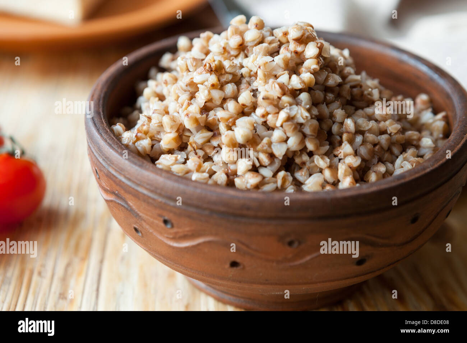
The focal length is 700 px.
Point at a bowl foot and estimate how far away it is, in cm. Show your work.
Pixel: (275, 297)
Edges: (188, 279), (350, 293)
Apparent size = sqrt((350 - 188)^2 + (293 - 279)^2) = 163 px
True size ≈ 5.7 cm
Distance from the camera = focal length * true size / apparent size = 700 * 5.7 / 163 = 24.5 cm
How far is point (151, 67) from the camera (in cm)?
27.3
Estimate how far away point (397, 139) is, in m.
0.237
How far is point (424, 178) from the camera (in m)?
0.206
